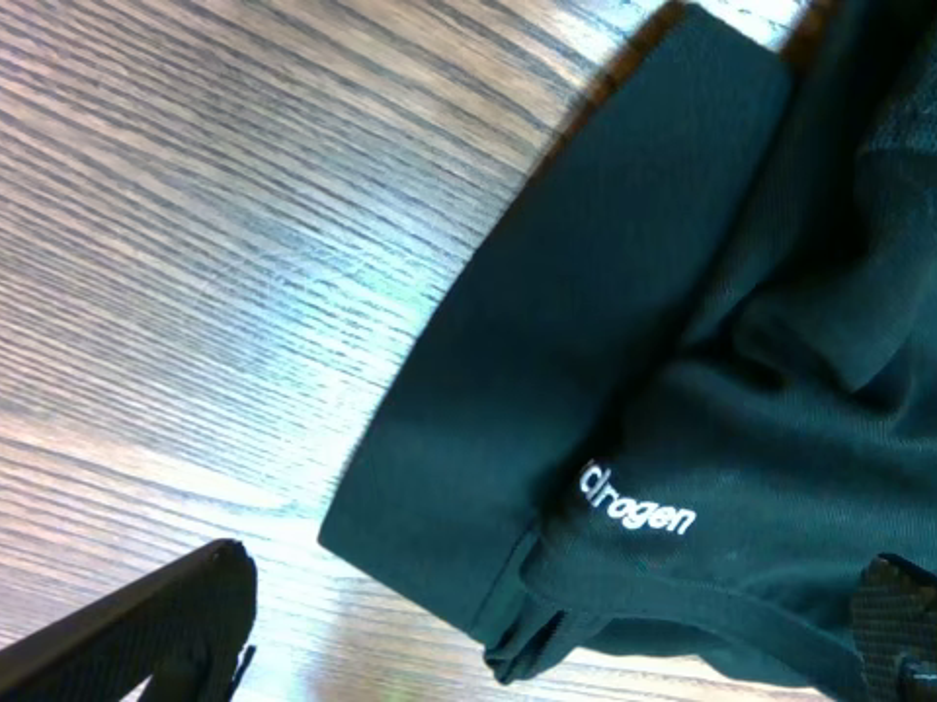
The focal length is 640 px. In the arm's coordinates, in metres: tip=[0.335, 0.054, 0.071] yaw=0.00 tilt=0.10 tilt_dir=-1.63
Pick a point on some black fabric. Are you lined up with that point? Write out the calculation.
Black fabric: pixel (826, 318)
Spot straight below the gripper: (558, 319)
Error right in the image ≈ 0.061 m
Error up in the image ≈ 0.010 m
Image right, in the arm's axes = (cos(yaw), sin(yaw)) = (cos(0.00), sin(0.00)) = (1.000, 0.000)
Image up, in the arm's axes = (-sin(yaw), cos(yaw)) = (0.000, 1.000)
Move = error right × image right + error up × image up = 0.061 × (1.000, 0.000) + 0.010 × (0.000, 1.000) = (0.061, 0.010) m
Goal = tip + move = (0.335, 0.054) + (0.061, 0.010) = (0.396, 0.064) m
Distance to move = √(0.061² + 0.010²) = 0.062 m
Lined up (within 0.02 m)? 0.062 ≥ 0.02, so no
